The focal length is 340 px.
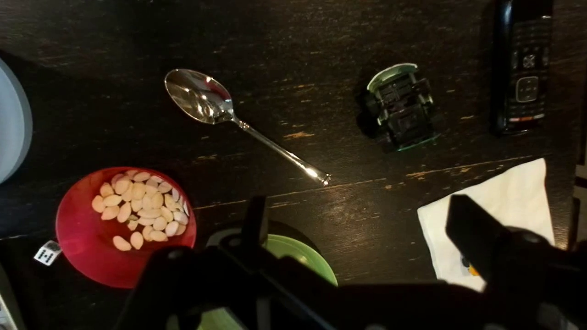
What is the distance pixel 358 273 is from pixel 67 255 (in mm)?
310

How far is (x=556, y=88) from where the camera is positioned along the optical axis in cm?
38.1

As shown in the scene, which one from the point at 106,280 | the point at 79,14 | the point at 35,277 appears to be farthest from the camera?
the point at 35,277

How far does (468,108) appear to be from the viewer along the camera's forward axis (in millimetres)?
374

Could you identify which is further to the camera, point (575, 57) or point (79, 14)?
point (575, 57)

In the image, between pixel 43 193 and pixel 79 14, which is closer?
pixel 79 14

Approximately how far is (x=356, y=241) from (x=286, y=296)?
328 mm

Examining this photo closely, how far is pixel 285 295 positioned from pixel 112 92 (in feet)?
1.026

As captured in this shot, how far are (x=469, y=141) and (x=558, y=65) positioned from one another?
12.6 cm

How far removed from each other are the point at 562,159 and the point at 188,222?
0.444 metres

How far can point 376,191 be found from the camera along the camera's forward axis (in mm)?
386

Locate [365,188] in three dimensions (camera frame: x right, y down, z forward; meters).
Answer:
(0.079, 0.024, 0.383)

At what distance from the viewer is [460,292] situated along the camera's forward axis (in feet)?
0.306

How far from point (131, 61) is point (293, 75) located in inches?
6.10

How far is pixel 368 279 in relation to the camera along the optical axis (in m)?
0.414

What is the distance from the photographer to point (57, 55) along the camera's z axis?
30.8 cm

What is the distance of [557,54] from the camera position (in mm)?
371

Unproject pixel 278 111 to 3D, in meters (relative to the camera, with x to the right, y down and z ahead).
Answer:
(-0.018, -0.058, 0.347)

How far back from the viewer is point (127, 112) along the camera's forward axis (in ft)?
1.079

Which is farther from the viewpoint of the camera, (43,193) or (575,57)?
(575,57)

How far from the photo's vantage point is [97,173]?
0.994 ft

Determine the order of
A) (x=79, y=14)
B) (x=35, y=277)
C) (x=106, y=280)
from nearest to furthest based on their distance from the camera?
(x=79, y=14) → (x=106, y=280) → (x=35, y=277)

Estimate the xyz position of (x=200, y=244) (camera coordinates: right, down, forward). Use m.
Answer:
(-0.105, 0.085, 0.372)
